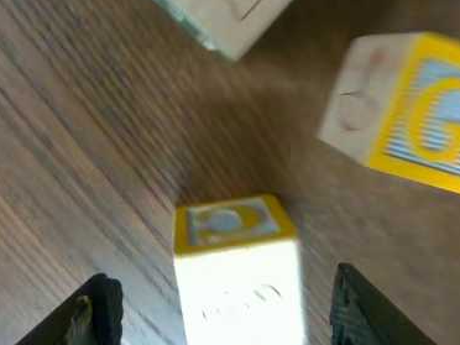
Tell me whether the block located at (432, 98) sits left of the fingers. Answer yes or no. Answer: No.
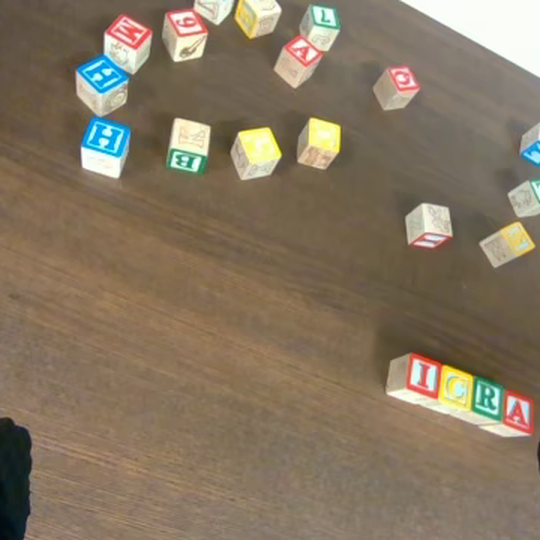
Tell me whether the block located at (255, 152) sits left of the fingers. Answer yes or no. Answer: Yes.
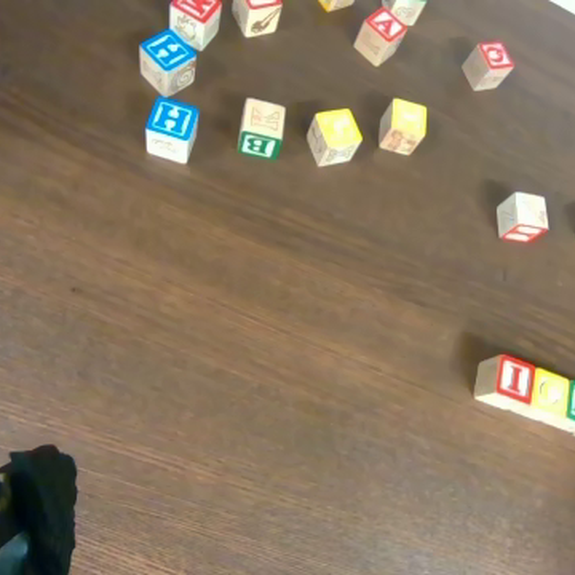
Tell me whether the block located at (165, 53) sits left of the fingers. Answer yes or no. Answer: Yes.
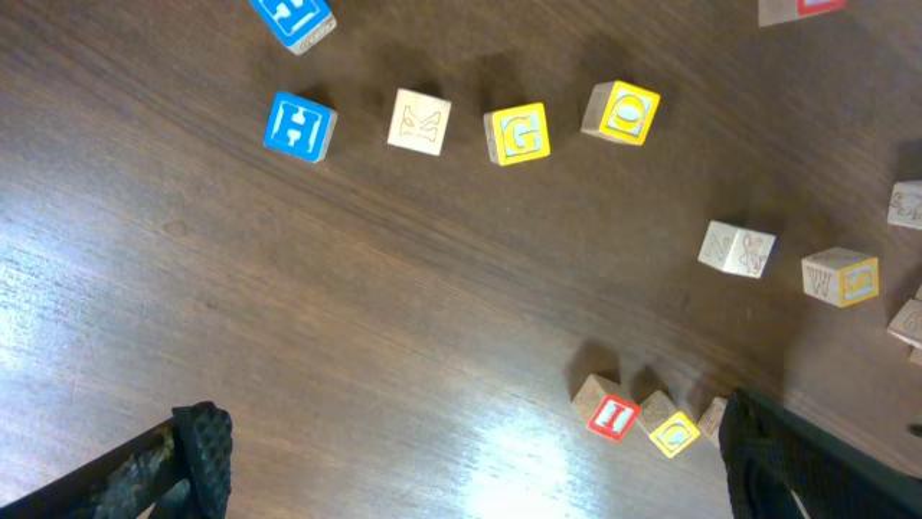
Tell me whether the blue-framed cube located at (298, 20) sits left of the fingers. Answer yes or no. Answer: Yes.
